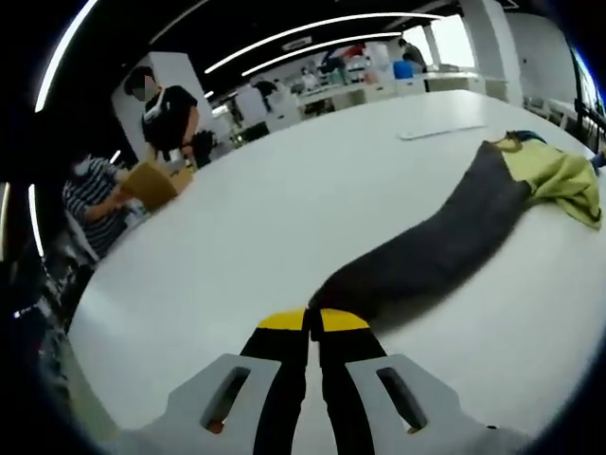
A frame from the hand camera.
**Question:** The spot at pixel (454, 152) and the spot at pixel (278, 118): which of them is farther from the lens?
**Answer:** The spot at pixel (278, 118)

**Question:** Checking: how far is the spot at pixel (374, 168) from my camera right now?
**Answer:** 33.9 centimeters

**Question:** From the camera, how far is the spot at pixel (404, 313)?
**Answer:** 14.4 centimeters

